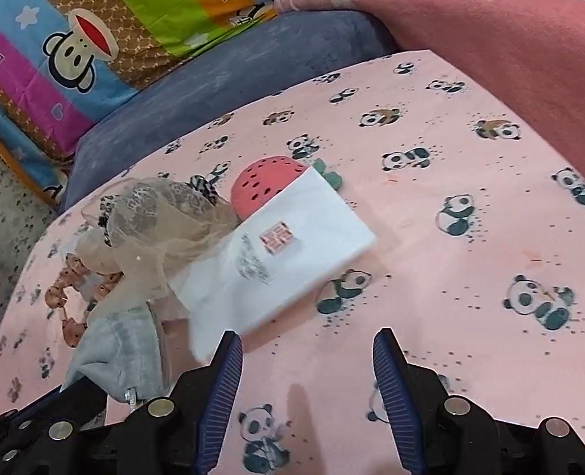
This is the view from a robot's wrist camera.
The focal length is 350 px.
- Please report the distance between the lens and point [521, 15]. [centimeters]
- Estimated at 28.2 centimeters.
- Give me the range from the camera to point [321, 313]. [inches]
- That's 7.3 inches.
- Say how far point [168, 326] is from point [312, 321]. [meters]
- Close to 0.102 meters.
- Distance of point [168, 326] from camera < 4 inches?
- Nope.
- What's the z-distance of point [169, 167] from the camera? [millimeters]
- I'd estimate 392 millimeters.
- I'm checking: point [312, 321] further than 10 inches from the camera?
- Nope.
